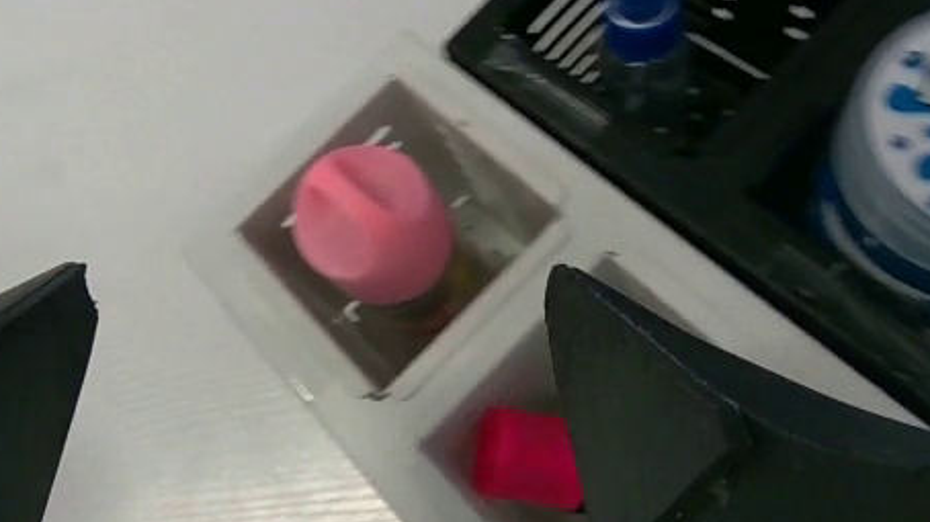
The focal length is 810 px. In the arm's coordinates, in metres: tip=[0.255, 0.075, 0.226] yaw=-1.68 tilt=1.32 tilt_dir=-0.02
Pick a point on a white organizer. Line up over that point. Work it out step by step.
White organizer: at (400, 408)
Where the gripper would land: (438, 374)
Error right in the image ≈ -0.011 m
Error up in the image ≈ -0.008 m
Image right, in the arm's axes = (cos(yaw), sin(yaw)) = (cos(-1.68), sin(-1.68)) = (-0.109, -0.994)
Image up, in the arm's axes = (-sin(yaw), cos(yaw)) = (0.994, -0.109)
Move = error right × image right + error up × image up = -0.011 × (-0.109, -0.994) + (-0.008) × (0.994, -0.109) = (-0.007, 0.012) m
Goal = tip + move = (0.255, 0.075) + (-0.007, 0.012) = (0.248, 0.087) m
Length of the move = √((-0.007)² + 0.012²) = 0.014 m
Lined up already (within 0.02 m)? 0.014 < 0.02, so yes
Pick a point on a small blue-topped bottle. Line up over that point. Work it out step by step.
Small blue-topped bottle: at (646, 50)
Where the gripper would land: (438, 374)
Error right in the image ≈ 0.069 m
Error up in the image ≈ 0.098 m
Image right, in the arm's axes = (cos(yaw), sin(yaw)) = (cos(-1.68), sin(-1.68)) = (-0.109, -0.994)
Image up, in the arm's axes = (-sin(yaw), cos(yaw)) = (0.994, -0.109)
Move = error right × image right + error up × image up = 0.069 × (-0.109, -0.994) + 0.098 × (0.994, -0.109) = (0.090, -0.079) m
Goal = tip + move = (0.255, 0.075) + (0.090, -0.079) = (0.345, -0.004) m
Length of the move = √(0.090² + (-0.079)²) = 0.120 m
Lined up already (within 0.02 m)? 0.120 ≥ 0.02, so no
